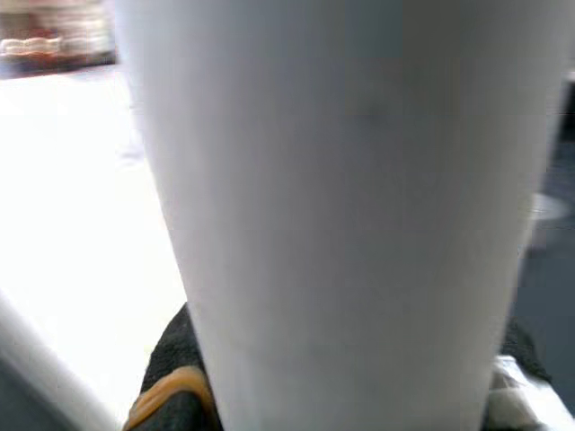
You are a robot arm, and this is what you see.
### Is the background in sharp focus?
No, the background is blurry.

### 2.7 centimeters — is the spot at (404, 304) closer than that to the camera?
nope

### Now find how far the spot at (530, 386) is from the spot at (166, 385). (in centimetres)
6.1 centimeters

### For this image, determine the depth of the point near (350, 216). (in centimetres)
4.5 centimeters

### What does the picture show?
A close, blurry view of a smooth grey-white object between dark gripper fingers, with a bright white area to the left and a dark area to the right.

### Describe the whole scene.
A smooth grey-white object, wider at the top than at the bottom, fills the middle of the view and hides most of what is behind it. Dark gripper fingers show on both sides near the bottom, the left one with a tan band across it. The background is blurry, with a very bright white area on the left and a dark area on the right.

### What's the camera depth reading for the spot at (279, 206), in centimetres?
4.5 centimeters

